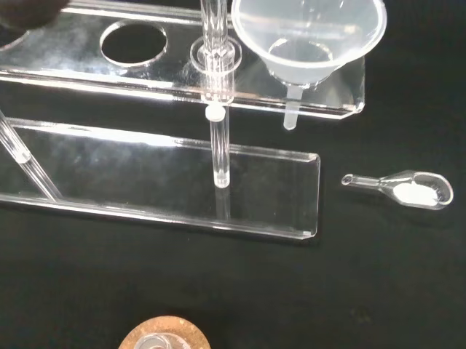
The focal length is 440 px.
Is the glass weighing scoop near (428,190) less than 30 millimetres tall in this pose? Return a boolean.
true

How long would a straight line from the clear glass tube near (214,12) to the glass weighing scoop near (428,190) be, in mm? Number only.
294

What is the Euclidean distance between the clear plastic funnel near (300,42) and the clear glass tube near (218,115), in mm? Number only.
75

